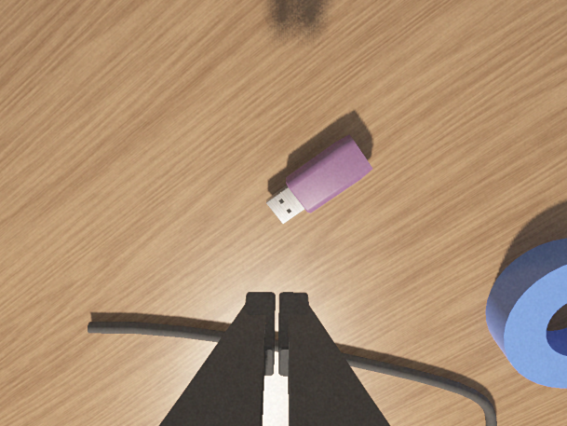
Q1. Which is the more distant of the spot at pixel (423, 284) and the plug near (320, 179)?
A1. spot at pixel (423, 284)

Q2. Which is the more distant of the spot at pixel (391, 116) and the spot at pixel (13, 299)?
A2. spot at pixel (13, 299)

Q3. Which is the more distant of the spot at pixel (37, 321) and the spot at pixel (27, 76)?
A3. spot at pixel (37, 321)

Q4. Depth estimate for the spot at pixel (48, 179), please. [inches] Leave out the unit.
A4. 7

